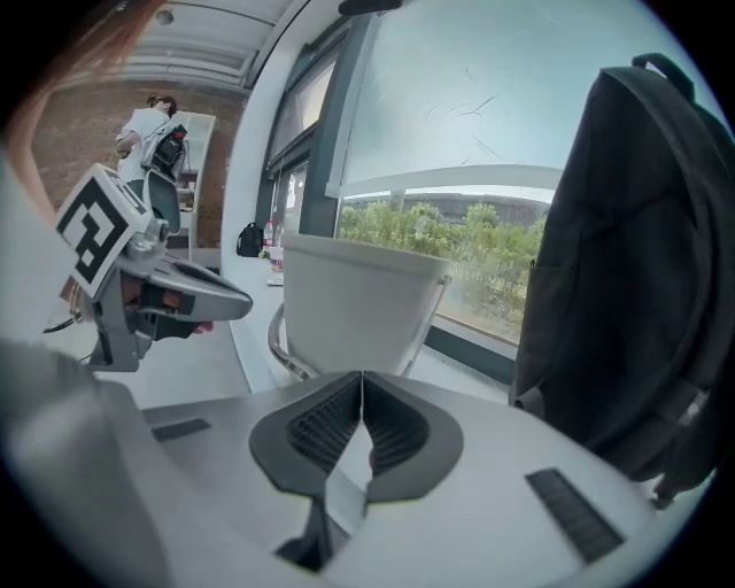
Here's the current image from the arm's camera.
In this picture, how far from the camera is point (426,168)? 37.1 cm.
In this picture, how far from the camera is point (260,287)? 54.7 cm.
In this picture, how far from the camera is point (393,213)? 49.0 cm.
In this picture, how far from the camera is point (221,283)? 15.2 cm.
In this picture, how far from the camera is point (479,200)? 32.3 cm.
